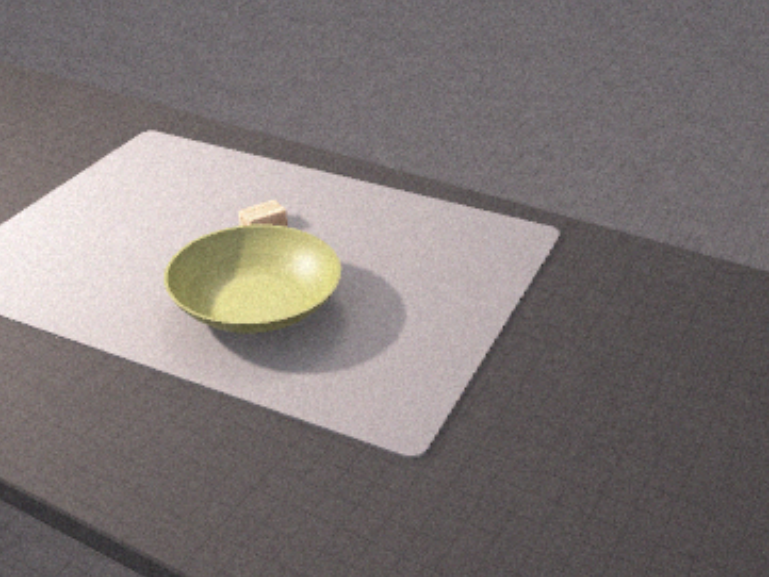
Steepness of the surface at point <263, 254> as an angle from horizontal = 41°
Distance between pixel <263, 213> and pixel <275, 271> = 8.7 cm
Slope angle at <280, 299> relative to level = 0°
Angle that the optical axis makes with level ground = 35°
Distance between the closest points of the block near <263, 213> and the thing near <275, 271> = 4.0 cm
